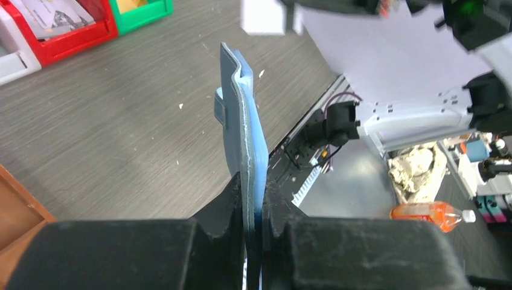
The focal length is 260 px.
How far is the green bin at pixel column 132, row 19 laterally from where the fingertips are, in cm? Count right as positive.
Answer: -19.8
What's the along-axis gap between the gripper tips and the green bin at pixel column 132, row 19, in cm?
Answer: 34.6
